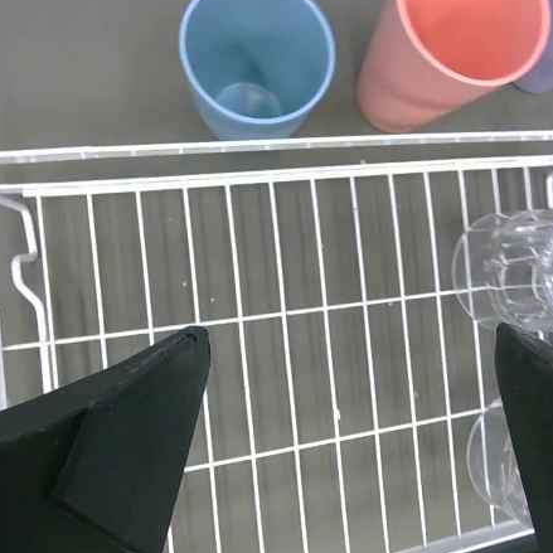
> Would you say my fingertips are to the left of the blue cup seen at column 255, row 40?
no
> in this photo, which way does the blue cup seen at column 255, row 40 have to slide to end up at the pink cup seen at column 459, row 34: right or left?
right
> Assuming the blue cup seen at column 255, row 40 stays put, should the dish rack seen at column 353, row 381 be carried down or up in the picture to reach it?
up
> Pick the pink cup seen at column 459, row 34 as your reference: is the dish rack seen at column 353, row 381 to the left or to the right in the frame?
left
> Should the dish rack seen at column 353, row 381 go down or up in the frame in order to reach the pink cup seen at column 459, row 34?
up
